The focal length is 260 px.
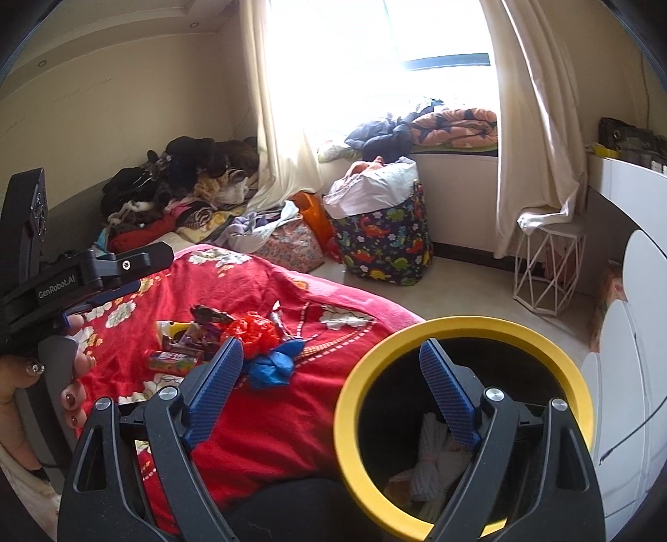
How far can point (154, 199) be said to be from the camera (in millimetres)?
1433

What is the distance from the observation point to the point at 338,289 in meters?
0.459

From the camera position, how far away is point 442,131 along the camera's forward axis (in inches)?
45.30

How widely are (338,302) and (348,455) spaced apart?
9.78 inches

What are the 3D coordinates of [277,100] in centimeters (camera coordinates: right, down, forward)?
(-40.1, -128.3, 154.8)

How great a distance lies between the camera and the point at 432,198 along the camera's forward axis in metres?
1.365

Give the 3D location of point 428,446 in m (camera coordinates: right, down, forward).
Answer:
(0.148, 0.264, 0.306)

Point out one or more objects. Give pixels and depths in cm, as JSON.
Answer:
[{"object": "candy roll", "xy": [173, 360], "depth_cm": 28.6}]

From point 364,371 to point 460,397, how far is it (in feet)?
0.625

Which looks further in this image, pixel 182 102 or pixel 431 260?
pixel 182 102

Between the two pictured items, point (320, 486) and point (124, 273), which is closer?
point (124, 273)

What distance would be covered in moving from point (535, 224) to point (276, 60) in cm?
202.2

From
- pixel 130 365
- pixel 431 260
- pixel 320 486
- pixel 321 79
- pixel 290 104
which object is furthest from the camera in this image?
pixel 321 79

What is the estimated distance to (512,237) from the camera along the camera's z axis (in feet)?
3.359

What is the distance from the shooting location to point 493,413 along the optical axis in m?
0.063

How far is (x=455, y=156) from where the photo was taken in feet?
3.834

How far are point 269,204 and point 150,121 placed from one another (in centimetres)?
165.3

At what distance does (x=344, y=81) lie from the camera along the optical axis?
75.35 inches
